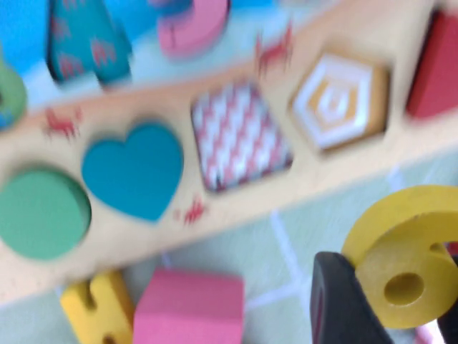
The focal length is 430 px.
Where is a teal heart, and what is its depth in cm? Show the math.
Location: (134, 168)
Edge pixels: (90, 146), (178, 183)
Size in the image = √((178 - 90)² + (183 - 146)²) = 95 px
Real size ≈ 3.4 cm
Depth = focal length · real size / size in the image = 430 · 3.4 / 95 = 15.4 cm
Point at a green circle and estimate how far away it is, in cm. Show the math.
Location: (39, 211)
Edge pixels: (45, 167), (45, 260)
Size in the image = 260 - 167 = 93 px
Real size ≈ 3.6 cm
Depth = focal length · real size / size in the image = 430 · 3.6 / 93 = 16.6 cm
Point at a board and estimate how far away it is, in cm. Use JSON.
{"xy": [236, 216], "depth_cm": 16.7}
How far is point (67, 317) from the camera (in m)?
0.176
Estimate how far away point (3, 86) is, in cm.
15.6
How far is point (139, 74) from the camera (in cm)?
15.5
